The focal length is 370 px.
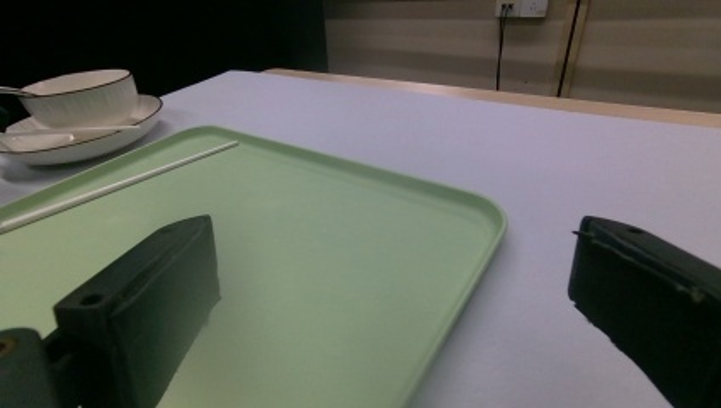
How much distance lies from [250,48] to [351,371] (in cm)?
129.4

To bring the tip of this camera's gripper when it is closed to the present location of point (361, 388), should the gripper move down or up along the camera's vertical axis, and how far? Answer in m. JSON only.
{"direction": "down", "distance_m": 0.082}

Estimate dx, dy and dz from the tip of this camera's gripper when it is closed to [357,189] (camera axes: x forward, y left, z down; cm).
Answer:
(20.3, 1.0, -1.8)

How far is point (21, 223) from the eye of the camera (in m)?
0.317

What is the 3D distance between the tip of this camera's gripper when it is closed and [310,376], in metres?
0.111

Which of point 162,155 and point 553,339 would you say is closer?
point 553,339

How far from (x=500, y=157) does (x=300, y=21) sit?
52.33 inches

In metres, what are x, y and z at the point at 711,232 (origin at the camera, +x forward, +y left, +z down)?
(0.242, -0.232, 0.019)

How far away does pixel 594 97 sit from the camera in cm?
154.3

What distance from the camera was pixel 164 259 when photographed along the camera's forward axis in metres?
0.069

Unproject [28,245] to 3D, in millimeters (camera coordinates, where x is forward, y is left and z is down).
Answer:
(292, 264, 34)

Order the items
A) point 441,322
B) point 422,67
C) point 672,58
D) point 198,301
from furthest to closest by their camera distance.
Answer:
point 422,67 → point 672,58 → point 441,322 → point 198,301

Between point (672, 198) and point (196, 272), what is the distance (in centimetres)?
33.5

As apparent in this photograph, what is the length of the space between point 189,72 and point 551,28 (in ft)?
4.546

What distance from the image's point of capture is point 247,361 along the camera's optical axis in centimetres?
19.3

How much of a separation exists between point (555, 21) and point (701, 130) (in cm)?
136.9

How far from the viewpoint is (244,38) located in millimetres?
1228

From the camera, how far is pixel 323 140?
41.0 centimetres

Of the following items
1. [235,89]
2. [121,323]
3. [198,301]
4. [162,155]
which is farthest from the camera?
[235,89]

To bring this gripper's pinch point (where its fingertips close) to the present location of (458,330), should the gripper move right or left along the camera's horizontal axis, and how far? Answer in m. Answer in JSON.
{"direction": "right", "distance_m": 0.045}

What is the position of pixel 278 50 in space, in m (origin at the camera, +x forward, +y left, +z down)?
(1.370, 0.303, -0.571)

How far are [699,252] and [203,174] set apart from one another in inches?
15.47

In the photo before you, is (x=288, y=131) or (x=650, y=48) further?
(x=650, y=48)

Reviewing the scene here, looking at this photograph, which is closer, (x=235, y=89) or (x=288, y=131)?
(x=288, y=131)

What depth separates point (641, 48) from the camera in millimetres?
1382

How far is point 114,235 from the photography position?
0.960 feet

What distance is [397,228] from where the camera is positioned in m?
0.270
